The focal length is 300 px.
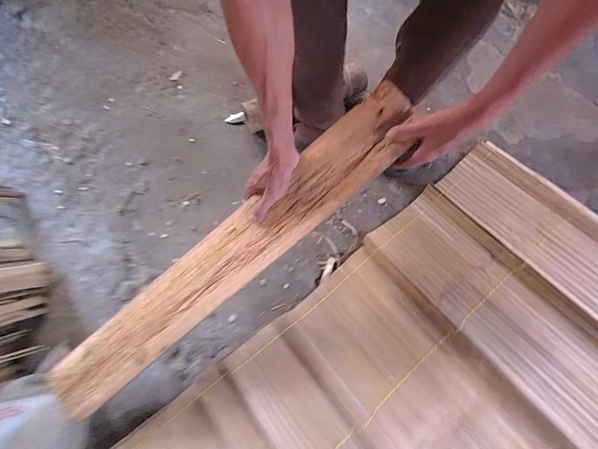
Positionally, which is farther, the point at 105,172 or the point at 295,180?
the point at 105,172

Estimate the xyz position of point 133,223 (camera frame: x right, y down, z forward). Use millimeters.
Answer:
(-421, -2, 763)

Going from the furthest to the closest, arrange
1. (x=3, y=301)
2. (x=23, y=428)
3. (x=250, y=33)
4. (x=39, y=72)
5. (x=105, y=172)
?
(x=39, y=72) → (x=105, y=172) → (x=3, y=301) → (x=23, y=428) → (x=250, y=33)

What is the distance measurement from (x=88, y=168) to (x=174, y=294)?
21.02 inches

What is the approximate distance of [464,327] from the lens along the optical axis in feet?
2.104

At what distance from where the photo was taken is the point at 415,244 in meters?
0.719

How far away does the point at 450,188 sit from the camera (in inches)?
29.90

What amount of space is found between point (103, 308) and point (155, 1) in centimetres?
100.2

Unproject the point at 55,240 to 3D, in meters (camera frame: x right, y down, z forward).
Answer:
(-0.614, 0.040, 0.755)

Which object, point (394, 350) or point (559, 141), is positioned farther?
point (559, 141)

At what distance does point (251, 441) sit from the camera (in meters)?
0.589

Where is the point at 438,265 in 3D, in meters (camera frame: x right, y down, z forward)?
(0.312, 0.091, 0.692)

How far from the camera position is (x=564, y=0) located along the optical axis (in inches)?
11.31

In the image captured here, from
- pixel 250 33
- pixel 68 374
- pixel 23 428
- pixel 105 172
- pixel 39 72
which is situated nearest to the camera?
pixel 250 33

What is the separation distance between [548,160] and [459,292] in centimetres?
44.9

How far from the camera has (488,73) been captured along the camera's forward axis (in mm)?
891

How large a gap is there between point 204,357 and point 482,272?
25.19 inches

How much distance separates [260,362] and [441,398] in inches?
14.09

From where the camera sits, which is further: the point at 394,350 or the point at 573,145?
the point at 573,145

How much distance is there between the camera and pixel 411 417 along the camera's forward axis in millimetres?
591

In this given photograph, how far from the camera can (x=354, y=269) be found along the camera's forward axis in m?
0.710

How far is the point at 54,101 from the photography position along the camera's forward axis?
2.929 ft

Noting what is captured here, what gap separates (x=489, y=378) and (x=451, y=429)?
120 mm
